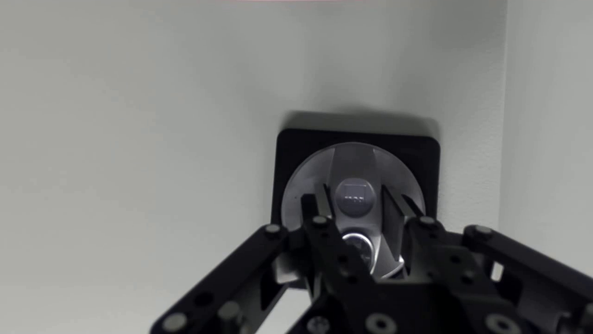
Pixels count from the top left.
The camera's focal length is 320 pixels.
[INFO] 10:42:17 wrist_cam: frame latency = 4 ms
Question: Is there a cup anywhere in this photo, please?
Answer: No, there is no cup in view.

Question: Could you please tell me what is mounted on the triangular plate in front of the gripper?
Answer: The plate is actually square rather than triangular, and a round, knob-like part is mounted on it.

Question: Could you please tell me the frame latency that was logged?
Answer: 4 ms

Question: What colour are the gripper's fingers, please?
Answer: The gripper's fingers are mostly black.

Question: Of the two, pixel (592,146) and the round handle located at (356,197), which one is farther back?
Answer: pixel (592,146)

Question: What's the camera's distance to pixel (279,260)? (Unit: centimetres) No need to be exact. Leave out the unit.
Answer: 11

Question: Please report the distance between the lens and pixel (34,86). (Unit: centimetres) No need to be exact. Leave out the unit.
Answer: 20

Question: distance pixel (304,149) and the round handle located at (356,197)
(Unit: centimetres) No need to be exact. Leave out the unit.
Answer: 4

